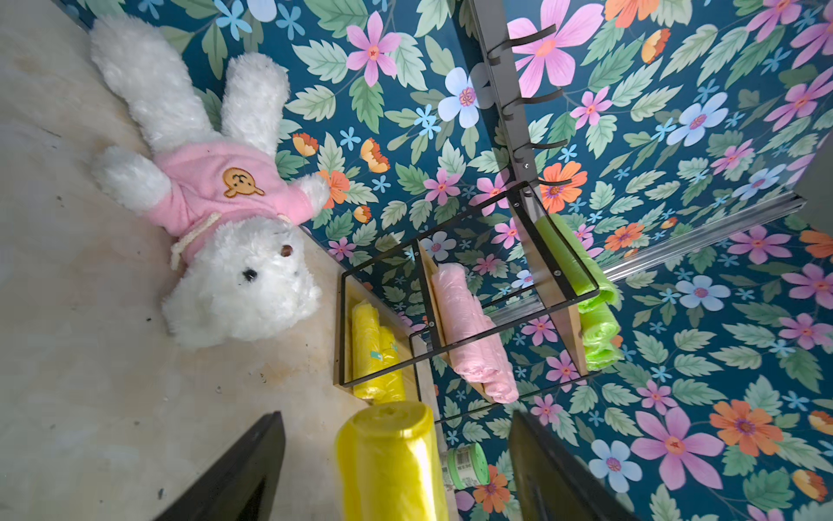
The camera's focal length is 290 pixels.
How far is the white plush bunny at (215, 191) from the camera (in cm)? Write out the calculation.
Actual span ≈ 30.8 cm
Edges: (153, 27), (270, 336)
Span in the image = √((270 − 153)² + (336 − 27)²) = 330 px
Distance from the camera = focal length × actual span / span in the image = 290 × 30.8 / 330 = 27.1 cm
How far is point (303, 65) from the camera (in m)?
0.398
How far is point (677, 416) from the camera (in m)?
0.615
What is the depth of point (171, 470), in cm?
22.7
